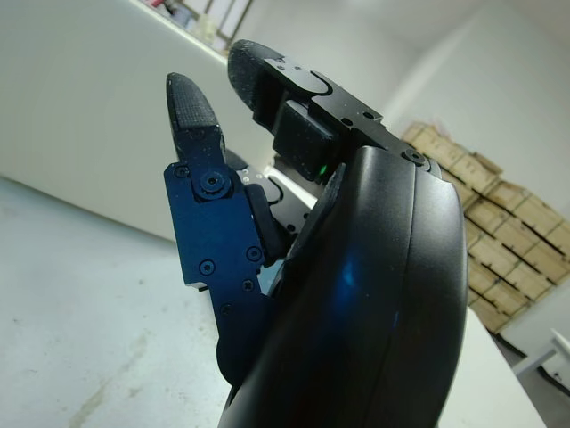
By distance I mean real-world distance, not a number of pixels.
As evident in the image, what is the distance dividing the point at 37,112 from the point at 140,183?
0.08 metres

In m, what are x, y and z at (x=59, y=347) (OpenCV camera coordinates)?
(-0.117, 0.073, 0.141)

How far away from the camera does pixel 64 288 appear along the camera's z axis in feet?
0.54

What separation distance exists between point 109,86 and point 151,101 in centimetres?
2.6

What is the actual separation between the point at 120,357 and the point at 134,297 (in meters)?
0.04

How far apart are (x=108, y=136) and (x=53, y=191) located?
0.210 feet

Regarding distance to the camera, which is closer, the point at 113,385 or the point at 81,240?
the point at 113,385

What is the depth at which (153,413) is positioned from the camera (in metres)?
0.14

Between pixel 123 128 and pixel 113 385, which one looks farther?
pixel 123 128

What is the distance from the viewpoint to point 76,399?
5.05 inches

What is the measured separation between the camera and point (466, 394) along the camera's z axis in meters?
0.36

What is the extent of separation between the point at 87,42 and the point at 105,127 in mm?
53

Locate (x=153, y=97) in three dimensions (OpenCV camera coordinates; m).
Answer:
(-0.087, -0.079, 0.188)

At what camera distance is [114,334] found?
6.36 inches

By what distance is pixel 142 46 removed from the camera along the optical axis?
0.17 m

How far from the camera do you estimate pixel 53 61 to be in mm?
165

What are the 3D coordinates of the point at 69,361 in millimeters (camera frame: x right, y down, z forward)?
(-109, 79, 139)

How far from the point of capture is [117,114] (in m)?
0.19

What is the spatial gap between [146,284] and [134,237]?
0.05 meters

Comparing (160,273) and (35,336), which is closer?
(35,336)

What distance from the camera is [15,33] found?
15.2 cm
